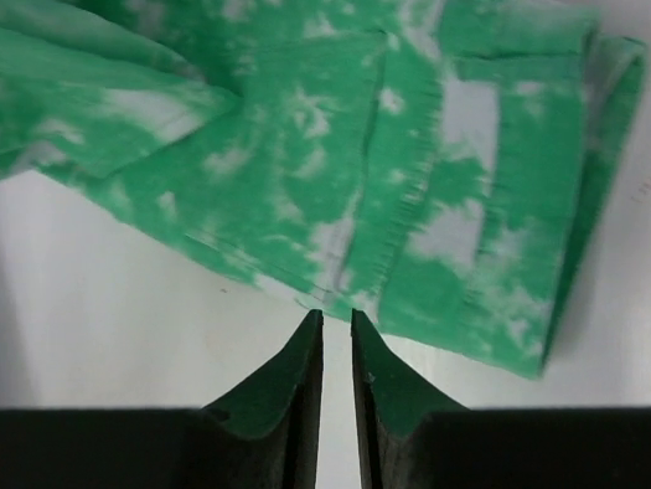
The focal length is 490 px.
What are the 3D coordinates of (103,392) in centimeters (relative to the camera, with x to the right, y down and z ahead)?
(-20.8, 13.9, 45.5)

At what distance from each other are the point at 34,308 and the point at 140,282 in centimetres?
16.4

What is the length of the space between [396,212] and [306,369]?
18.9cm

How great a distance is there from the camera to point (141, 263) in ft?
1.361

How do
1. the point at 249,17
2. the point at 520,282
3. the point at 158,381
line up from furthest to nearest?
1. the point at 158,381
2. the point at 249,17
3. the point at 520,282

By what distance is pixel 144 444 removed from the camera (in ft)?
0.109

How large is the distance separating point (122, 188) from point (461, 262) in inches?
10.43

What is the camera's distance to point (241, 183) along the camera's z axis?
0.329 meters

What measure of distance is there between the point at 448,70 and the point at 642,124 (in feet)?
0.329

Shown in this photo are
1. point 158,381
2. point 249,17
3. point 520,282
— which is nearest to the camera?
point 520,282

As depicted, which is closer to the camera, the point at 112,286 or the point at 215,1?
the point at 215,1

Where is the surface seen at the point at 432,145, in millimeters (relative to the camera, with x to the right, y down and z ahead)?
(59, -55, 268)

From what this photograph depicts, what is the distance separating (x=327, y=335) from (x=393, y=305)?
0.077m

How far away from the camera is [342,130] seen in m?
0.290

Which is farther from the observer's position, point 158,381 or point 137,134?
point 158,381

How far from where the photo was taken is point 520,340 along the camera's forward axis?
0.766ft

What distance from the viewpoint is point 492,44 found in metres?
0.225

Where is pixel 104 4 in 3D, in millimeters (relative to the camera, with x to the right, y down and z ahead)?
(-159, -173, 356)

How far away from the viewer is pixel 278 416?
0.238 feet

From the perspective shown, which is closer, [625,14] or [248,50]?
[625,14]

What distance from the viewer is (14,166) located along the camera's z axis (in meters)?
0.357

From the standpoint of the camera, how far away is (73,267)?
461mm

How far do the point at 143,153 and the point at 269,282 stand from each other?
144 mm
